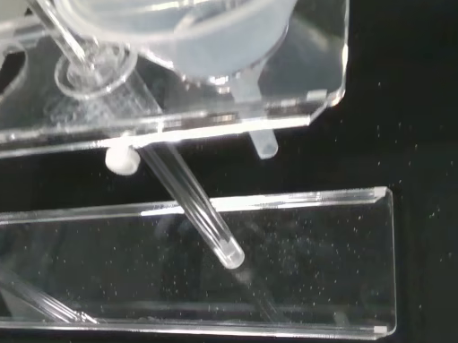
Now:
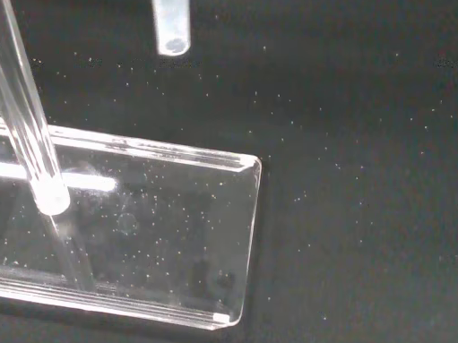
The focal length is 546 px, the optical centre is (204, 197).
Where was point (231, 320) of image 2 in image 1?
[389, 330]
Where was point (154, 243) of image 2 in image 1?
[314, 276]
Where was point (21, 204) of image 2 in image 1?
[211, 264]
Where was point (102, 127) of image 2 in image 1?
[257, 189]
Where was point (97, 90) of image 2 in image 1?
[247, 159]
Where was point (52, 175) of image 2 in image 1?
[227, 240]
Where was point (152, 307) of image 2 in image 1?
[324, 328]
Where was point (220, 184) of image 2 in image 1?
[359, 217]
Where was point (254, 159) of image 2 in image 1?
[385, 190]
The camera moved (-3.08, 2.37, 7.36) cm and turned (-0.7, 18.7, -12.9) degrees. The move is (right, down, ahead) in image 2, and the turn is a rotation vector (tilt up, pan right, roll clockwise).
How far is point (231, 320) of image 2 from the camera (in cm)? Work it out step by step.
Same point in image 1: (389, 330)
Lens distortion: small
Without the rotation = (389, 330) rotated by (0.7, -18.7, 12.9) degrees = (174, 334)
Parallax in x = 174 - 231 = -57 px
Pixels from centre = 174 - 204 = -30 px
Depth = (focal length * move right - pixels from centre * move ahead) / parallax = (546 * (-3.08) - (-30) * 7.36) / (-57) = (-1681.68 - (-220.8)) / (-57) = -1460.88 / (-57) = 25.6 cm
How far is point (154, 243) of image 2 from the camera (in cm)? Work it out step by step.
Same point in image 1: (314, 276)
Lens distortion: small
Without the rotation = (314, 276) rotated by (0.7, -18.7, 12.9) degrees = (116, 271)
Parallax in x = 116 - 154 = -38 px
Pixels from centre = 116 - 204 = -88 px
Depth = (focal length * move right - pixels from centre * move ahead) / parallax = (546 * (-3.08) - (-88) * 7.36) / (-38) = (-1681.68 - (-647.68)) / (-38) = -1034 / (-38) = 27.2 cm
